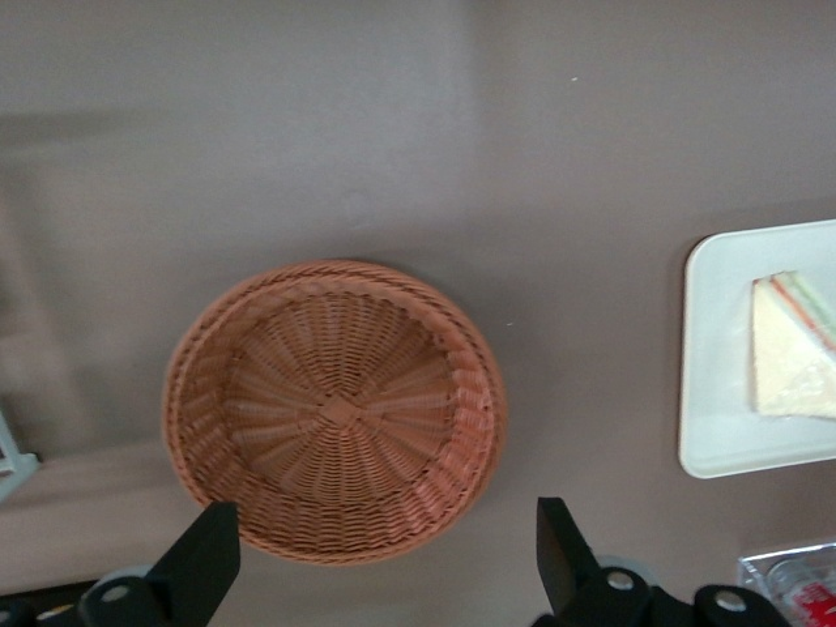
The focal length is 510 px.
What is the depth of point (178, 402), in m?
0.430
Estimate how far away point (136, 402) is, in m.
0.487
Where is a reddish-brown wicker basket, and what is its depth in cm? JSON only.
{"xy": [335, 404], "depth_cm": 48.7}
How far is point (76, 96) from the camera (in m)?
0.414
